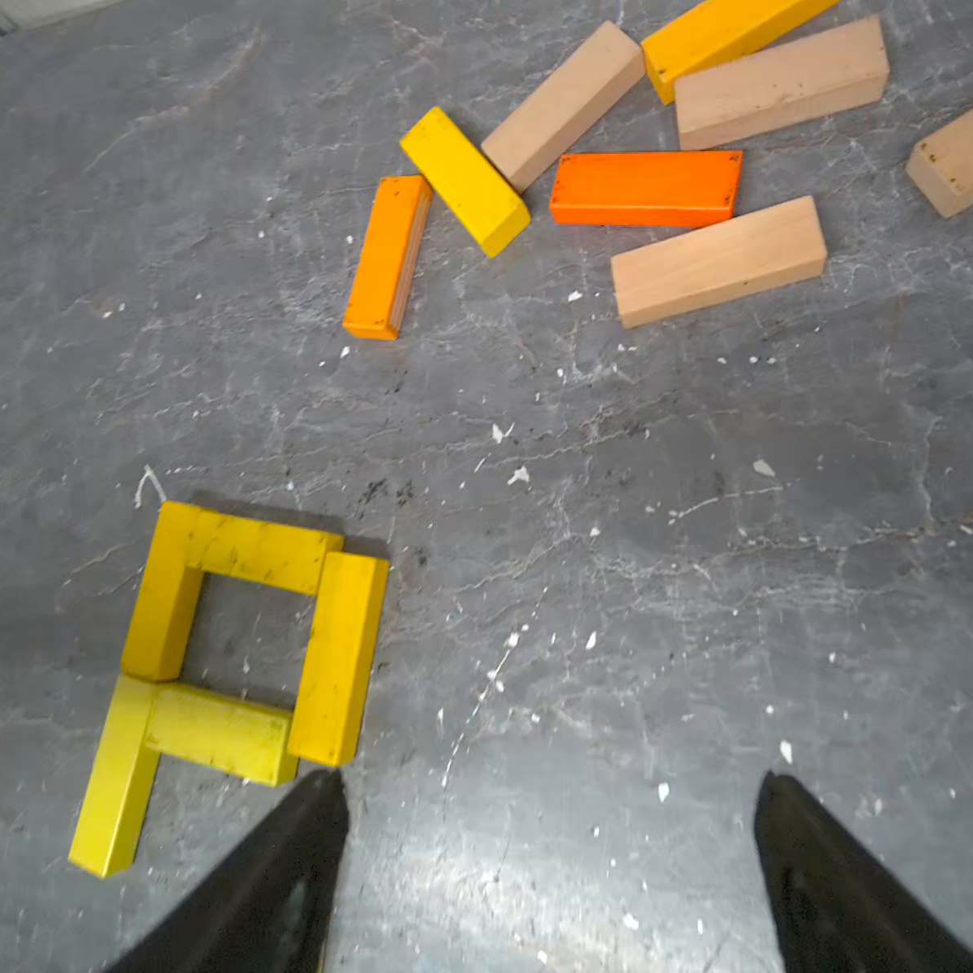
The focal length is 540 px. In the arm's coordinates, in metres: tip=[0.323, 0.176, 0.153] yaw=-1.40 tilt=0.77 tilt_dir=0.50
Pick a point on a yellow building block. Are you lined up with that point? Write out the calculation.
Yellow building block: at (340, 653)
Spot straight below the gripper: (661, 707)
Gap right in the picture ≈ -0.149 m
Gap up in the picture ≈ 0.019 m
Picture right, in the arm's axes = (cos(yaw), sin(yaw)) = (cos(-1.40), sin(-1.40)) = (0.170, -0.985)
Picture up, in the arm's axes = (-sin(yaw), cos(yaw)) = (0.985, 0.170)
Move = gap right × picture right + gap up × picture up = -0.149 × (0.170, -0.985) + 0.019 × (0.985, 0.170) = (-0.007, 0.150) m
Target = tip + move = (0.323, 0.176) + (-0.007, 0.150) = (0.316, 0.326) m
Distance to move = √((-0.007)² + 0.150²) = 0.150 m
Lined up (within 0.02 m)? 0.150 ≥ 0.02, so no
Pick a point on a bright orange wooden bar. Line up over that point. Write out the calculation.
Bright orange wooden bar: at (615, 187)
Spot straight below the gripper: (661, 707)
Gap right in the picture ≈ -0.011 m
Gap up in the picture ≈ 0.224 m
Picture right, in the arm's axes = (cos(yaw), sin(yaw)) = (cos(-1.40), sin(-1.40)) = (0.170, -0.985)
Picture up, in the arm's axes = (-sin(yaw), cos(yaw)) = (0.985, 0.170)
Move = gap right × picture right + gap up × picture up = -0.011 × (0.170, -0.985) + 0.224 × (0.985, 0.170) = (0.219, 0.049) m
Target = tip + move = (0.323, 0.176) + (0.219, 0.049) = (0.542, 0.225) m
Distance to move = √(0.219² + 0.049²) = 0.224 m
Already lined up (within 0.02 m)? 0.224 ≥ 0.02, so no
